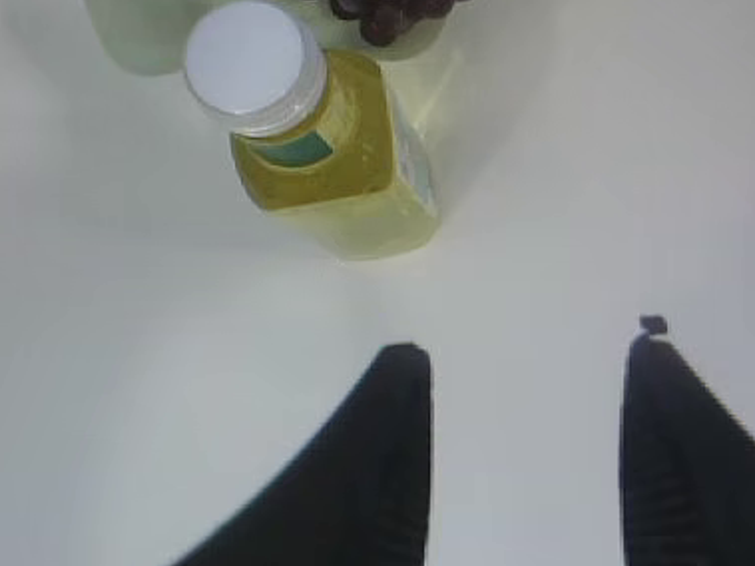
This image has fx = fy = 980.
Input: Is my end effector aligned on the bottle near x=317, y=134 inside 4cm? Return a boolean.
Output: False
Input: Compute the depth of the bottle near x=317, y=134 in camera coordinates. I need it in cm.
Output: 33.2
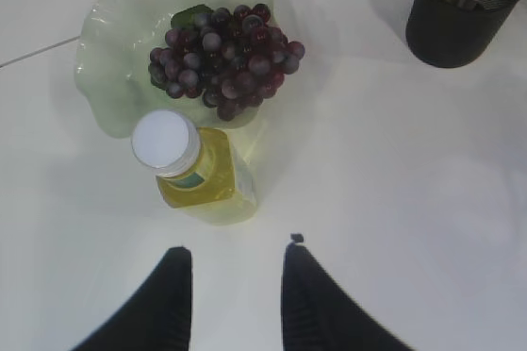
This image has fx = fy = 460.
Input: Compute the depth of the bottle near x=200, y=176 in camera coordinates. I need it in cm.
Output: 32.2
